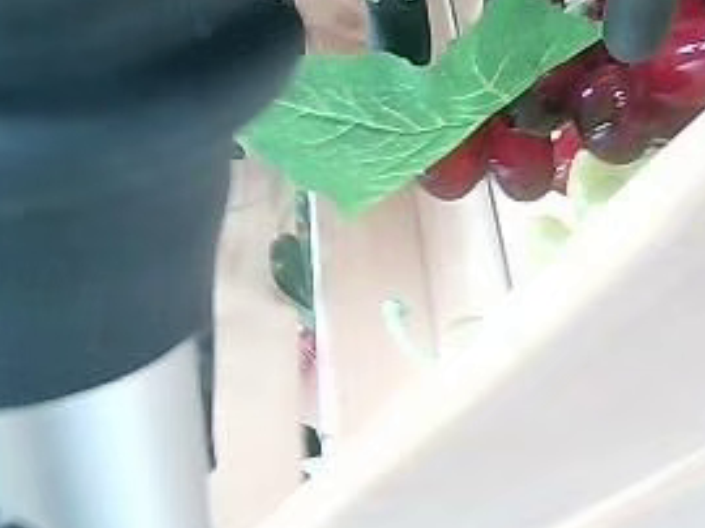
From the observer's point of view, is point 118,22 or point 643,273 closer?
point 118,22

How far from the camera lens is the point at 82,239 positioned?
65mm

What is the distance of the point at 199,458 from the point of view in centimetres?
9.0

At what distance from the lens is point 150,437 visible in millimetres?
83

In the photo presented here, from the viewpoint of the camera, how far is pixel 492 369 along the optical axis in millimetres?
148

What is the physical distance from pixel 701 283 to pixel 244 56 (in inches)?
3.56

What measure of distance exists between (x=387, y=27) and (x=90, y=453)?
0.408 feet

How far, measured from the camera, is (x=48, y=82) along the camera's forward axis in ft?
0.18

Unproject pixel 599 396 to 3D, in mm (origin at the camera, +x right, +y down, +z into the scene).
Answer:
(49, 26, 161)

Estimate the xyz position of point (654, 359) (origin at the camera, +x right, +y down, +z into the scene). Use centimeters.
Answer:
(5.5, 1.8, 14.8)

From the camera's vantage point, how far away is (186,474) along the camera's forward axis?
8.8cm

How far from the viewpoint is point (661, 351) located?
146mm

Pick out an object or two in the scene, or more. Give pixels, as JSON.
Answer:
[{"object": "green leaf", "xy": [403, 105]}]

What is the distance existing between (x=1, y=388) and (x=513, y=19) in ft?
0.43

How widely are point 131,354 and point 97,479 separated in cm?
1.5

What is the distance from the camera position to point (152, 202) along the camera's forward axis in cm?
6.6
